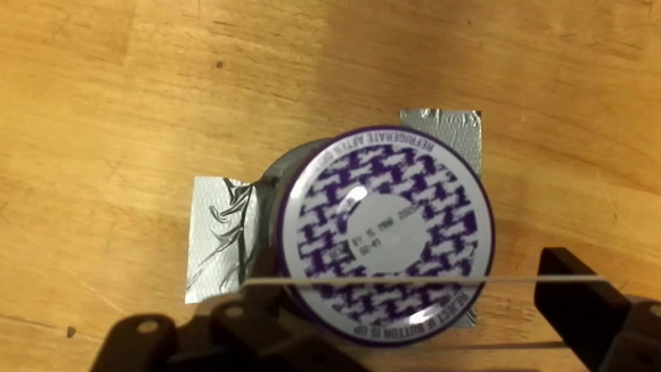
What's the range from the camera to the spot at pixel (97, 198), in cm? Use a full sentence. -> The spot at pixel (97, 198) lies at roughly 26.8 centimetres from the camera.
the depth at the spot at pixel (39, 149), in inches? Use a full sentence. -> The estimated depth of the spot at pixel (39, 149) from the camera is 10.5 inches.
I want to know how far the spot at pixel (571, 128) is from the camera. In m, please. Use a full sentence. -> The camera is separated from the spot at pixel (571, 128) by 0.295 metres.
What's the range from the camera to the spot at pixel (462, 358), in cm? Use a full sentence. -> The camera sees the spot at pixel (462, 358) at a depth of 27.8 centimetres.
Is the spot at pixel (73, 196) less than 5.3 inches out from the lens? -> no
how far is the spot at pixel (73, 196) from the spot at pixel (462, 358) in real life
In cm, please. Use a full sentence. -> In the real scene, the spot at pixel (462, 358) and the spot at pixel (73, 196) are separated by 23.8 centimetres, point to point.
